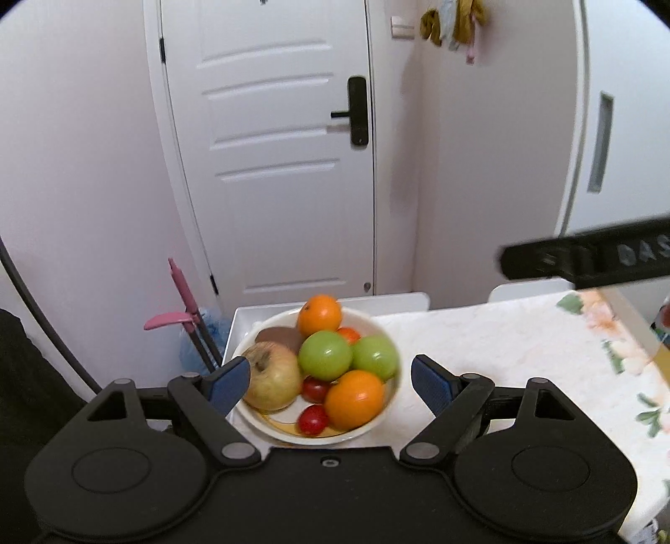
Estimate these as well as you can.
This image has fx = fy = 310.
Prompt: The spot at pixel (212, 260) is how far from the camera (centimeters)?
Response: About 136cm

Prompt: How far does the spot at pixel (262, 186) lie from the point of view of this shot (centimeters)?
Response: About 118cm

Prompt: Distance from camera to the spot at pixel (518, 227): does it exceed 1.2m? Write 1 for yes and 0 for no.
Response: 0

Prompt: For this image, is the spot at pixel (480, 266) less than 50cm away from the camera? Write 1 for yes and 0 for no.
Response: 0

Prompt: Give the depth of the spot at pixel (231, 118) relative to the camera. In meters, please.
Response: About 1.01m

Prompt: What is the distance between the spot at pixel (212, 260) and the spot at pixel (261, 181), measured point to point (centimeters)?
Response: About 45cm

